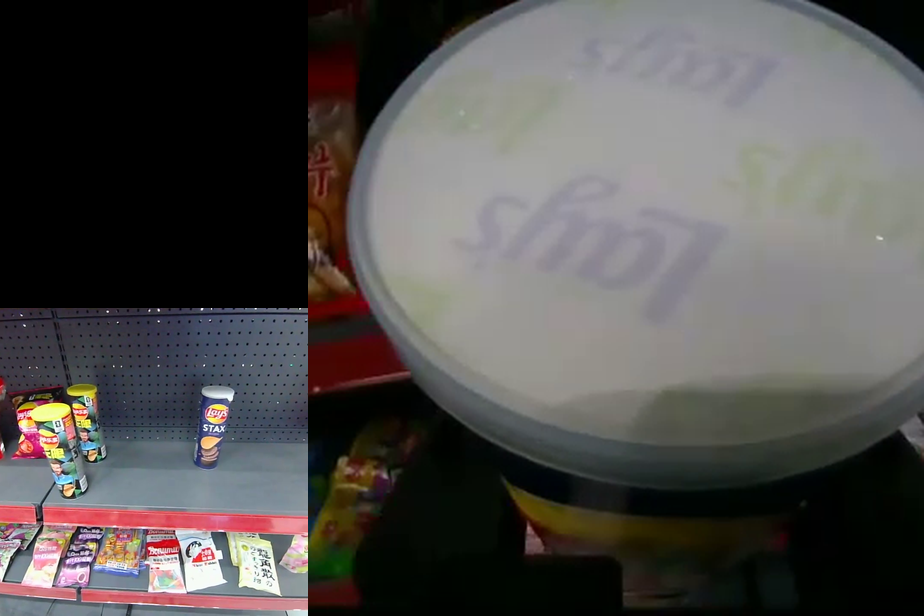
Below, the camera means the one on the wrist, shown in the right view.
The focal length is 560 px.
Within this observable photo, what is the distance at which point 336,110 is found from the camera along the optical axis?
19.38 inches

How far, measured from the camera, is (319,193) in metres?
0.455

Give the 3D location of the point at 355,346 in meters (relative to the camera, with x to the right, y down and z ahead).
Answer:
(-0.199, 0.029, 0.417)

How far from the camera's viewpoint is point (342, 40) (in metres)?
0.528

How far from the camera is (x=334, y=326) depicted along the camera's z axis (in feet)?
1.407

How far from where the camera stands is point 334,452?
33.17 inches

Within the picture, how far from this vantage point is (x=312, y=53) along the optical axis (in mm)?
516

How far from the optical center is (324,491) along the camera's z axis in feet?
2.582

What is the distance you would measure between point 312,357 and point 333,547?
1.397ft

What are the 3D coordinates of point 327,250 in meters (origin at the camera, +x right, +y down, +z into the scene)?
(-0.230, -0.046, 0.437)

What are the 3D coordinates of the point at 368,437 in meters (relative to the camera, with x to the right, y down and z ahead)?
(-0.385, 0.201, 0.850)

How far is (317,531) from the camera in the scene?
2.413 ft

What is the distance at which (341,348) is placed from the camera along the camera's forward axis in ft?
1.374
